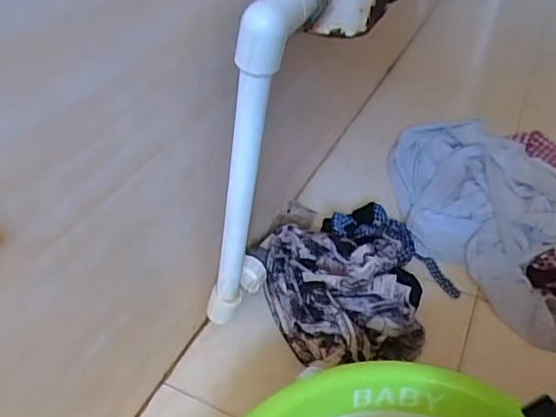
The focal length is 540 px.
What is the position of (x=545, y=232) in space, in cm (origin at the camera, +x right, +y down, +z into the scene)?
(36.3, 3.2, 74.2)

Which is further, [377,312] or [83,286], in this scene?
[377,312]

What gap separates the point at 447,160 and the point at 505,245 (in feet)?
0.76

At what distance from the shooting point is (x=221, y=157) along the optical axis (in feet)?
1.92

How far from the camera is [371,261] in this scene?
65.1cm

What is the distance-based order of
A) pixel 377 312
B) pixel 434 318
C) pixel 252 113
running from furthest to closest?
1. pixel 434 318
2. pixel 377 312
3. pixel 252 113

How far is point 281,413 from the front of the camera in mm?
460

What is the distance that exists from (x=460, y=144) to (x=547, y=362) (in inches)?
16.38

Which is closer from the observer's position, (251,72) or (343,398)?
(251,72)

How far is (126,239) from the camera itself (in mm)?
480

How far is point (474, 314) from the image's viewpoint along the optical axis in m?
0.71

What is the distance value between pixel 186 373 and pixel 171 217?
19.0cm

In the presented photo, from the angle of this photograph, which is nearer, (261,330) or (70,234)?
(70,234)

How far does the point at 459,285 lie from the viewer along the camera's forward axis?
0.74 meters

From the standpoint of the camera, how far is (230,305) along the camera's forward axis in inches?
23.95

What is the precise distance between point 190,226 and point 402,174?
454mm

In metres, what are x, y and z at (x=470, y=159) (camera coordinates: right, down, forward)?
(0.323, -0.082, 0.911)

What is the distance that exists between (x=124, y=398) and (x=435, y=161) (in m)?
0.64

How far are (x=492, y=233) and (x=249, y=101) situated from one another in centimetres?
48.4

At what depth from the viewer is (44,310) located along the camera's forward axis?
0.40 m

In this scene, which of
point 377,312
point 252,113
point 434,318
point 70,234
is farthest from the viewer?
point 434,318

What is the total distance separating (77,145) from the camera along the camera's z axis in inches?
14.98

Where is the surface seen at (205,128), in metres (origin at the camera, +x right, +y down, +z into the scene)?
(-0.074, -0.081, 0.550)
